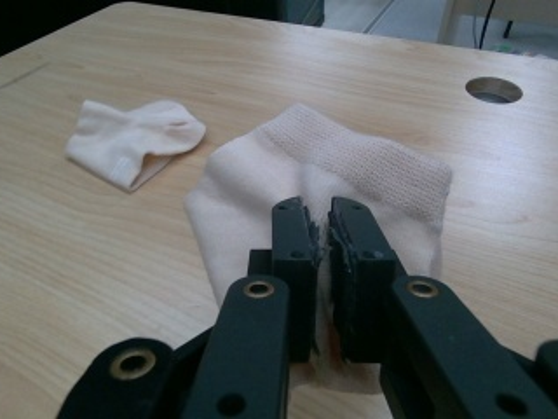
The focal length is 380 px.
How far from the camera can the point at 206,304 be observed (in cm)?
21.5

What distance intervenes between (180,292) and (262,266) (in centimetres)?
15.1

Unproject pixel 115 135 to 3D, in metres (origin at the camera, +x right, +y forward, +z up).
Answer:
(-0.131, 0.306, 0.060)

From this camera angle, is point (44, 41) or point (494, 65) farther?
point (44, 41)

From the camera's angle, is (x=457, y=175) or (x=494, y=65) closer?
(x=457, y=175)

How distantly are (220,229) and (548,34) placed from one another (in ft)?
7.743

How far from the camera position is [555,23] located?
4.081 ft

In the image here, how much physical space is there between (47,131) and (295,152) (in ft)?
1.049

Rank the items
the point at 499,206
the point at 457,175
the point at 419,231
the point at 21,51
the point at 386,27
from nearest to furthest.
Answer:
the point at 419,231, the point at 499,206, the point at 457,175, the point at 21,51, the point at 386,27

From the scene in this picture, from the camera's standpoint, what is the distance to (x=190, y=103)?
367 millimetres

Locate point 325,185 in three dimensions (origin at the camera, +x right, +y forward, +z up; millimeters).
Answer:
(13, 106, 7)

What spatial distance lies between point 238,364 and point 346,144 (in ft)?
0.256

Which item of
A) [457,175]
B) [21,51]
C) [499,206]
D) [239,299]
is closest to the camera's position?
[239,299]

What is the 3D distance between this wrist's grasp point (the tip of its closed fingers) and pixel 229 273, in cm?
3.0

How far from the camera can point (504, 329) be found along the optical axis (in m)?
0.193

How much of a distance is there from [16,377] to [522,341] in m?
0.256

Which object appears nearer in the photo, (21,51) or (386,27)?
(21,51)

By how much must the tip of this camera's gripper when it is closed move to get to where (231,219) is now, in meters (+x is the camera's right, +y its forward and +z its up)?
(-0.026, 0.008, 0.003)

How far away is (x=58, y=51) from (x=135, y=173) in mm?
307

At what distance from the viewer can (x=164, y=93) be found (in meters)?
0.385

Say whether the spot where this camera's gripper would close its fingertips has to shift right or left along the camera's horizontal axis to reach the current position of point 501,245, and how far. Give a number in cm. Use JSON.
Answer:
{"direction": "right", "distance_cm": 12.5}

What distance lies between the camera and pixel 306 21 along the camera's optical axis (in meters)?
1.703

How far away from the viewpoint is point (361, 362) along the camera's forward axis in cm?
7.7

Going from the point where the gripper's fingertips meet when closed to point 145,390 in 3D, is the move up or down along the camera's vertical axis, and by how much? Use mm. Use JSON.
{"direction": "down", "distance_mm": 18}

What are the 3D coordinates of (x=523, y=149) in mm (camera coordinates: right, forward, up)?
(191, 290, 47)

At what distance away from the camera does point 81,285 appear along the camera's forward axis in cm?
23.0

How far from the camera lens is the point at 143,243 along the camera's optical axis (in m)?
0.249
